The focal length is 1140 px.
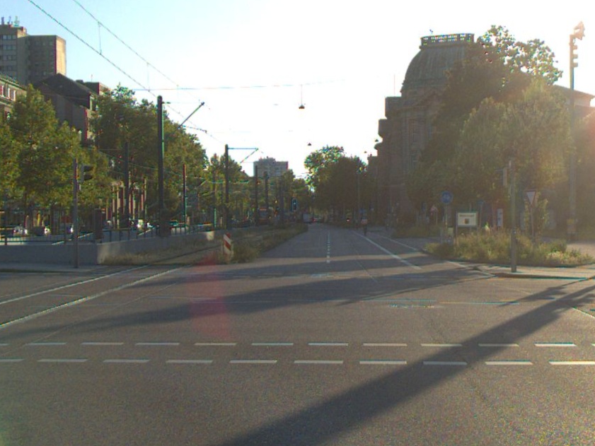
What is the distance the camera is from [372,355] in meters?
13.0

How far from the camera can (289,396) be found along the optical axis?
10.0 meters

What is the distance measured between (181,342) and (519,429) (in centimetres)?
693

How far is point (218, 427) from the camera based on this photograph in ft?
28.4

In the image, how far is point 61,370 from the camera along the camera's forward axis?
39.2ft

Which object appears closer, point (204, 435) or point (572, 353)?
point (204, 435)

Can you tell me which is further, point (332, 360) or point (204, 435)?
point (332, 360)

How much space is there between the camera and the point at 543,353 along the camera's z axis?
13276 millimetres

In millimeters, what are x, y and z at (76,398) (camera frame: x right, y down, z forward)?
(-1878, 1421, 9902)

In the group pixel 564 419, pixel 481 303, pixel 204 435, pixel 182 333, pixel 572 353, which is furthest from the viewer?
pixel 481 303

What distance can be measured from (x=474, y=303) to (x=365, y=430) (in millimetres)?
12667

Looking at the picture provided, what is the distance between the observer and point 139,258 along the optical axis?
1664 inches

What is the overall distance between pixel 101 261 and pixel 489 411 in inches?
1244

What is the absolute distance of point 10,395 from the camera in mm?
10338

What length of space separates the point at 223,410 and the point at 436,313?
9.84 m

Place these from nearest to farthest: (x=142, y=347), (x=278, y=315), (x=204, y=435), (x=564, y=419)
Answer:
1. (x=204, y=435)
2. (x=564, y=419)
3. (x=142, y=347)
4. (x=278, y=315)

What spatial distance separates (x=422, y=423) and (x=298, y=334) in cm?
691

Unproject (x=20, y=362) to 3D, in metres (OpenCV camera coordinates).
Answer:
(-2.98, 1.44, 12.64)

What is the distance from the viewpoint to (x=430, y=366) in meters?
12.1

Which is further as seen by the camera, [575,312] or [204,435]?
[575,312]

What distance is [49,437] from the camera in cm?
830

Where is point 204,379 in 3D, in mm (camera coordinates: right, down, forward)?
(-893, 1439, 11075)

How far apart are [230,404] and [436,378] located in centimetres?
241
